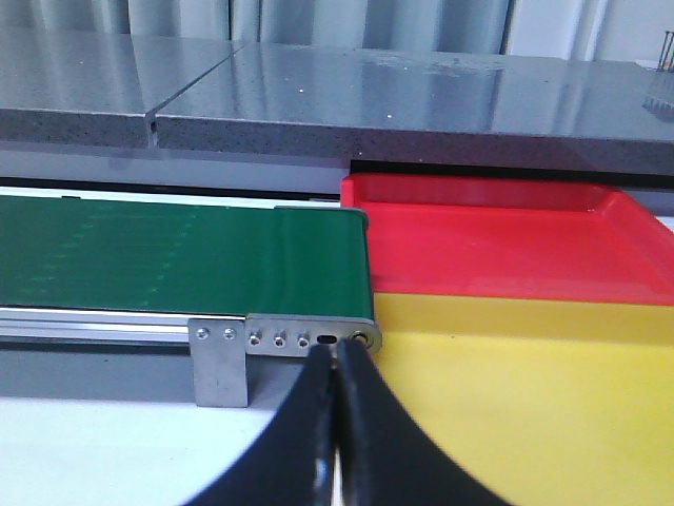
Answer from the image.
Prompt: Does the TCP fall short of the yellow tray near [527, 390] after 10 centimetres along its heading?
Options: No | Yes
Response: Yes

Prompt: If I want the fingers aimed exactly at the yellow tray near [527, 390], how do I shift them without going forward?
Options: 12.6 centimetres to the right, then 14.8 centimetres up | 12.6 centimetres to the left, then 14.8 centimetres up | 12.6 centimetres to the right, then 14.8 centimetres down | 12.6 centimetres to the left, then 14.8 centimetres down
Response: 12.6 centimetres to the right, then 14.8 centimetres down

